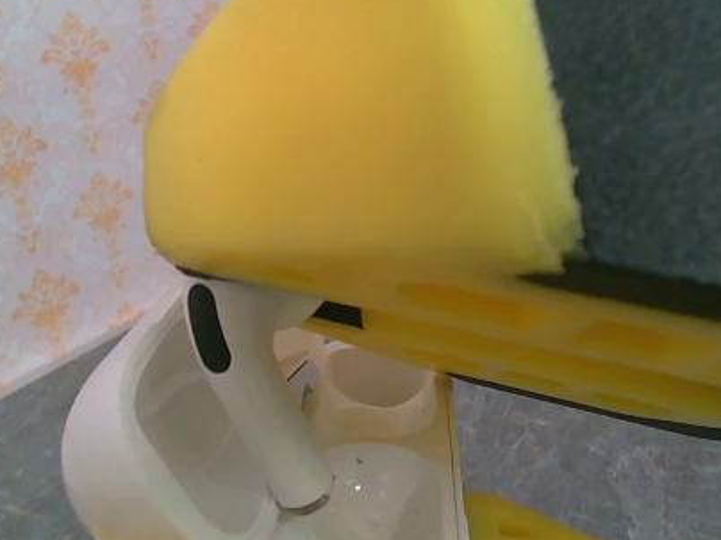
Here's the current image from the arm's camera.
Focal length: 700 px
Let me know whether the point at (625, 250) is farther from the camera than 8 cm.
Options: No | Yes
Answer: No
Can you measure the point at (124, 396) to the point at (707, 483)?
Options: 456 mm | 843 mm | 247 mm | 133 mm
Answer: 456 mm
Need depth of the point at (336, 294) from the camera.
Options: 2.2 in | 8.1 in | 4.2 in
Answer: 2.2 in
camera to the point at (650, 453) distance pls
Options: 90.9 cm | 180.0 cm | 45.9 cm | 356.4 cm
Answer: 45.9 cm
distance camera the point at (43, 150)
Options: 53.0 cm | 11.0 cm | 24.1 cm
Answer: 53.0 cm
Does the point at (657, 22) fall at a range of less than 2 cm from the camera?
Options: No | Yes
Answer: No
